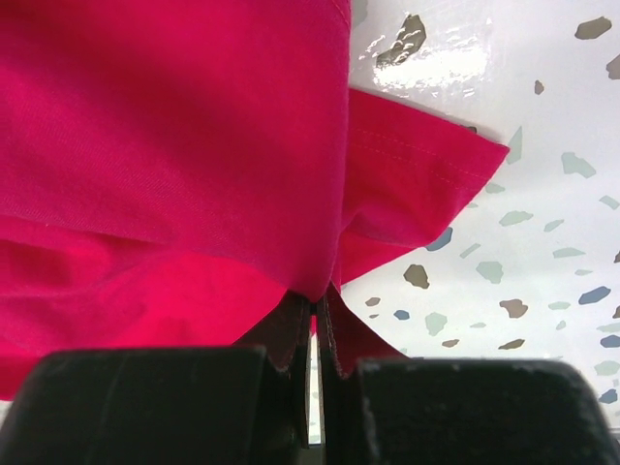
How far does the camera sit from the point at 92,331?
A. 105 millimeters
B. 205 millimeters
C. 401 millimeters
B
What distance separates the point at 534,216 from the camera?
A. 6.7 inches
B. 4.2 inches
A
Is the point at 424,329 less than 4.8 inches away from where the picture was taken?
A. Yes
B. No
B
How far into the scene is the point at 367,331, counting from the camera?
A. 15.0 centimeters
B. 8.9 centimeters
B
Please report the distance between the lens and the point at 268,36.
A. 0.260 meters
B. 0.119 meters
B
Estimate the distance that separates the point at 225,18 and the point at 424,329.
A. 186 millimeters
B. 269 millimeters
A
